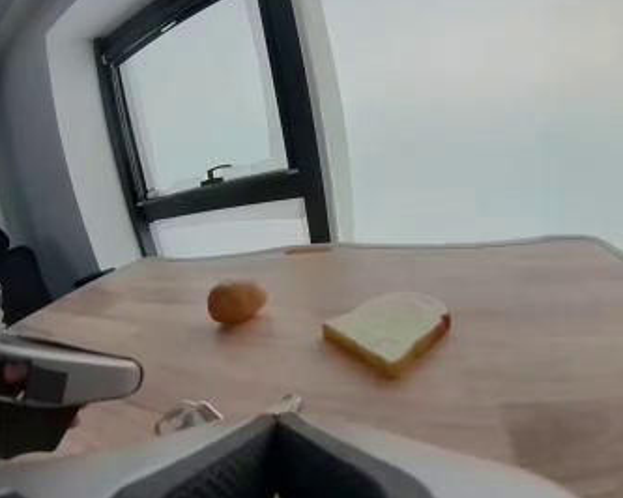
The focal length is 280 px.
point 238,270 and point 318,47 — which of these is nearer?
point 238,270

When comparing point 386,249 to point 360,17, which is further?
point 360,17

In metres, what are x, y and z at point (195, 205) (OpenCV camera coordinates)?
(-0.486, -0.192, 1.124)

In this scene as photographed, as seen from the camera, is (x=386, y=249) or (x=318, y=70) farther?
(x=318, y=70)

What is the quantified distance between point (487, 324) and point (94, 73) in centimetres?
162.4

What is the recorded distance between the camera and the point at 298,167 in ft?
3.028

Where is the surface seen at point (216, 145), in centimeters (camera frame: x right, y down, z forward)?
(-37.5, -42.5, 106.7)

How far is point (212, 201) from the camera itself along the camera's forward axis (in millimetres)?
1098

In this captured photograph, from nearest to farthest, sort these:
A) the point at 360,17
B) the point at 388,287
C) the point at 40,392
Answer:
the point at 40,392, the point at 388,287, the point at 360,17

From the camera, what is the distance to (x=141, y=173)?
116.3 cm

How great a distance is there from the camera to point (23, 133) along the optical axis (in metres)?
0.913

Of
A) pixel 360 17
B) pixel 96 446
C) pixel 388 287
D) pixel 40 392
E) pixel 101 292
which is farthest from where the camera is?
pixel 360 17

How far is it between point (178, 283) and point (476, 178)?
3.043 feet

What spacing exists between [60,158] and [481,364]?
1.428 metres

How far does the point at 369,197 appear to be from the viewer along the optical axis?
3.213ft

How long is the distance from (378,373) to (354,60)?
938 millimetres

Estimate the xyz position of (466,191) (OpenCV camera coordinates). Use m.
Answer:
(0.507, -0.189, 0.877)

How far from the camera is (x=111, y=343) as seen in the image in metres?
0.375

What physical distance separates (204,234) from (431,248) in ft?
3.099

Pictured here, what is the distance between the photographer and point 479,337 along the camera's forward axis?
293 mm

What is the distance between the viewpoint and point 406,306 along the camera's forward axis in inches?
13.43

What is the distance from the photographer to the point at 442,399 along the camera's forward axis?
223 millimetres

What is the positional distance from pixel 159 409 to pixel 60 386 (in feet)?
0.532
